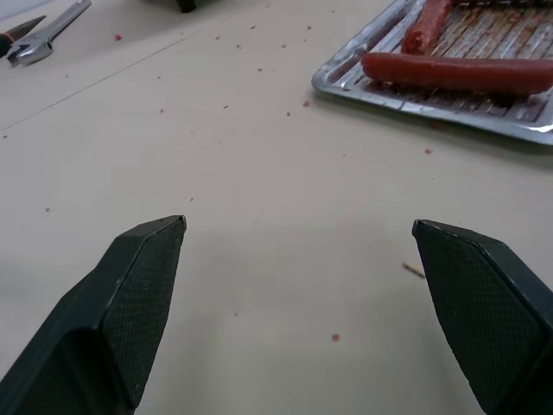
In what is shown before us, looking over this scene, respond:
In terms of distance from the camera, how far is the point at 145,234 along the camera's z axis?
0.077 meters

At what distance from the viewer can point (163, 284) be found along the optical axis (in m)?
0.085

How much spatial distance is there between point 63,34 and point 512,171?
0.554m

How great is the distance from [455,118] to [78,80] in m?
0.337

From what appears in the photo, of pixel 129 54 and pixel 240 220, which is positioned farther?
pixel 129 54

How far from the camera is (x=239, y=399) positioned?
104 millimetres

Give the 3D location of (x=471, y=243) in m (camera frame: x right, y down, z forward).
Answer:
(0.044, 0.007, 0.075)

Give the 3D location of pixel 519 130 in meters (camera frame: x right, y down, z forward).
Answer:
(0.105, -0.034, 0.142)

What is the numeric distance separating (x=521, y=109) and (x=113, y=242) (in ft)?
0.592

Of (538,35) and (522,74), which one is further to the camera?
(538,35)

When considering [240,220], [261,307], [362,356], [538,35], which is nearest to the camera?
[362,356]

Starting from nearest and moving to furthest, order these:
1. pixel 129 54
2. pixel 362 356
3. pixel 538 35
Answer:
1. pixel 362 356
2. pixel 538 35
3. pixel 129 54

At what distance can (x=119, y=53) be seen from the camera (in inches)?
13.98

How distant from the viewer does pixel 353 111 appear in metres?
0.191

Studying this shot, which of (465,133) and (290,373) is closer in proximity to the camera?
(290,373)

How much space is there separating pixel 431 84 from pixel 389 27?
0.284 ft

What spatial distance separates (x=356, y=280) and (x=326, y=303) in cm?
1.3

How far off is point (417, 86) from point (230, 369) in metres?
0.172

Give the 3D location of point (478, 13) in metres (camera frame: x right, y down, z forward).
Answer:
(0.142, -0.136, 0.230)

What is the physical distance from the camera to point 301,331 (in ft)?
0.376

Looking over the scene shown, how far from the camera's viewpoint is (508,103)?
16.2cm

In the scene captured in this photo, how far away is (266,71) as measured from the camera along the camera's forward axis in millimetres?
250

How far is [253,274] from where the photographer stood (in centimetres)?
13.3
